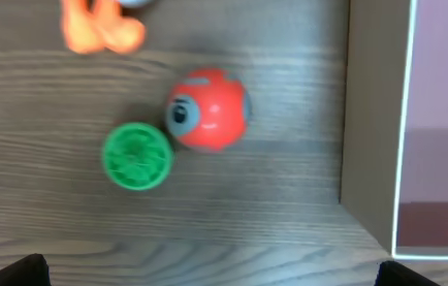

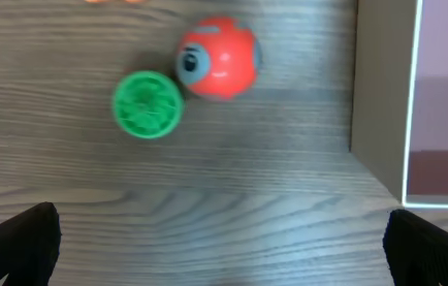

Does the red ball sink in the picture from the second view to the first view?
yes

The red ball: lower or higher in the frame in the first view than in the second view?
lower

